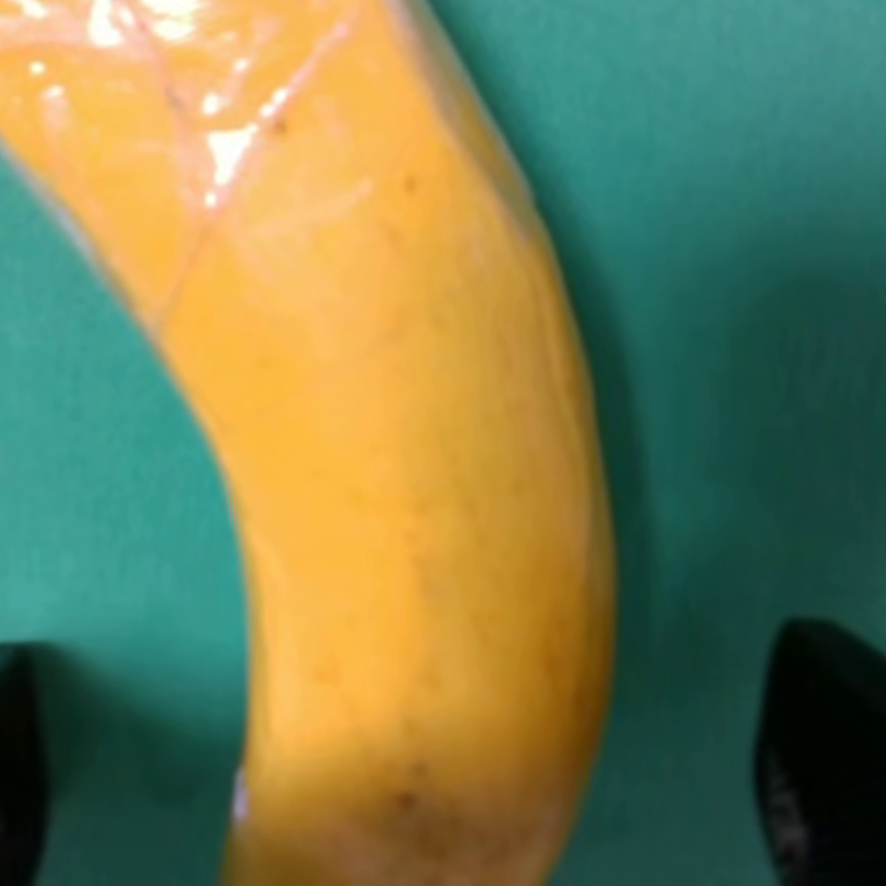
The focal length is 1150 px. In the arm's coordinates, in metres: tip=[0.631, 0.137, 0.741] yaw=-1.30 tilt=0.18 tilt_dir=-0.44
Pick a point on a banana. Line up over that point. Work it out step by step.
Banana: pixel (277, 160)
Where the gripper would land: (388, 717)
Gap right in the image ~ -0.012 m
Gap up in the image ~ 0.059 m
Image right, in the arm's axes = (cos(yaw), sin(yaw)) = (cos(-1.30), sin(-1.30)) = (0.267, -0.964)
Image up, in the arm's axes = (-sin(yaw), cos(yaw)) = (0.964, 0.267)
Move = gap right * image right + gap up * image up = -0.012 * (0.267, -0.964) + 0.059 * (0.964, 0.267) = (0.054, 0.027) m
New position = tip + move = (0.631, 0.137) + (0.054, 0.027) = (0.685, 0.164) m
Distance to move = sqrt(0.054**2 + 0.027**2) = 0.060 m
Lined up to begin with (within 0.02 m)? 0.060 >= 0.02, so no
